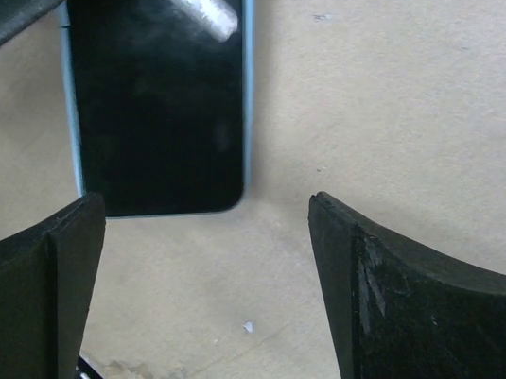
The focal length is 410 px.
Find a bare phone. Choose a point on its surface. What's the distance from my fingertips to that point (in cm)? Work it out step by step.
Where the fingertips would meet: pixel (206, 200), depth ≈ 15.0 cm
Bare phone: pixel (157, 80), depth ≈ 17.4 cm
Forward = object depth - fingertip depth = 17.4 - 15.0 = 2.4 cm
Right of the fingertips ≈ -2.1 cm
Down from the fingertips ≈ -4.8 cm
Straight-line distance = √(forward² + right² + down²) = √(2.4² + (-2.1)² + (-4.8)²) = 5.8 cm
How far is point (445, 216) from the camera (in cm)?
16.9
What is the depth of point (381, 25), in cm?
16.6
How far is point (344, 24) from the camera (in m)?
0.171
